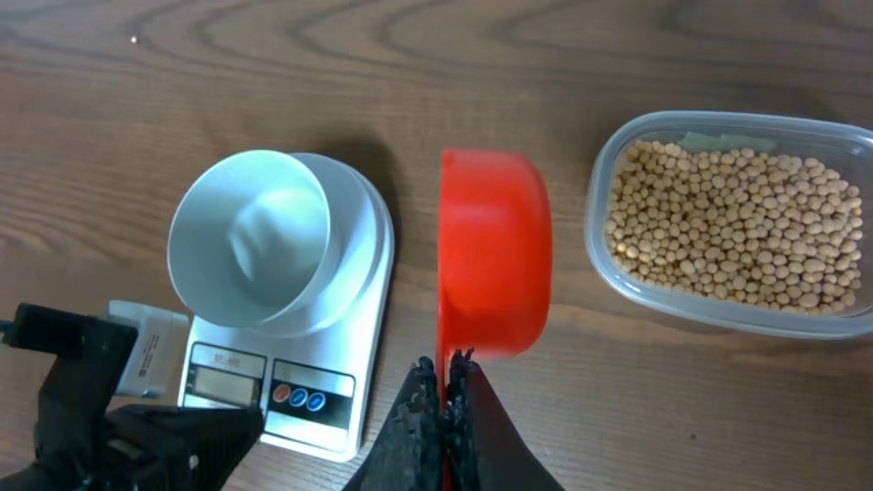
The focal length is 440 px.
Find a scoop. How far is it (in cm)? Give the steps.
Location: (495, 217)
Opposite edges: (492, 356), (497, 151)
Size in the image = √((497 − 492)² + (356 − 151)²) = 205 px
True size ≈ 5.3 cm
Depth = focal length × true size ÷ size in the image = 440 × 5.3 ÷ 205 = 11.4 cm
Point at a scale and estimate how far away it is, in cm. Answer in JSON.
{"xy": [298, 374], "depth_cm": 32.5}
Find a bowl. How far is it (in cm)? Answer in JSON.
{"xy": [707, 130], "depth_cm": 26.0}
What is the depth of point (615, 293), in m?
0.31
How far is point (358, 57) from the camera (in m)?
0.41
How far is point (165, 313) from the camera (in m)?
0.22
